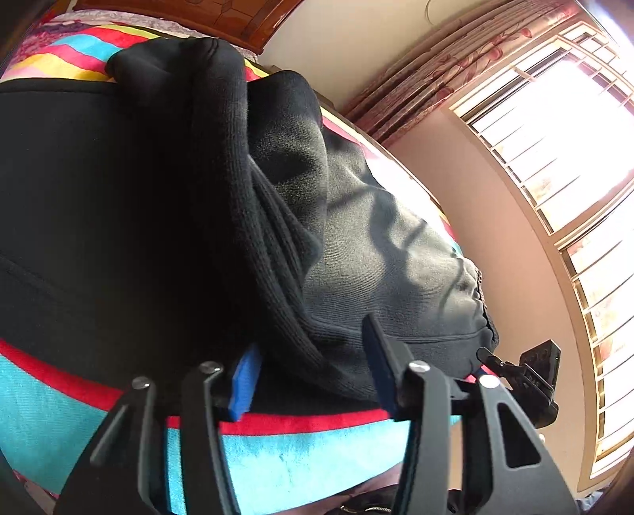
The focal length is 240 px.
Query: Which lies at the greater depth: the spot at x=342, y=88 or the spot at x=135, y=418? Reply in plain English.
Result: Of the pair the spot at x=342, y=88 and the spot at x=135, y=418, the one farther out is the spot at x=342, y=88.
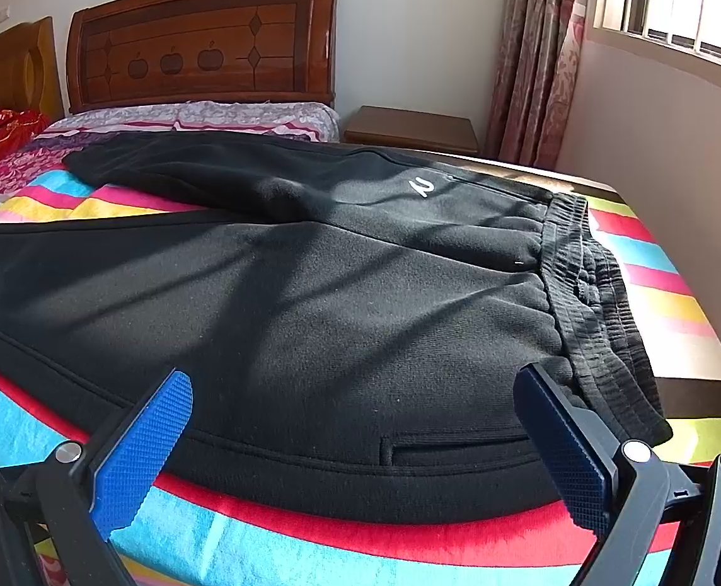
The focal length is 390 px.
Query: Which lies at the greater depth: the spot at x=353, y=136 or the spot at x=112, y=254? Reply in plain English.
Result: Of the pair the spot at x=353, y=136 and the spot at x=112, y=254, the one farther out is the spot at x=353, y=136.
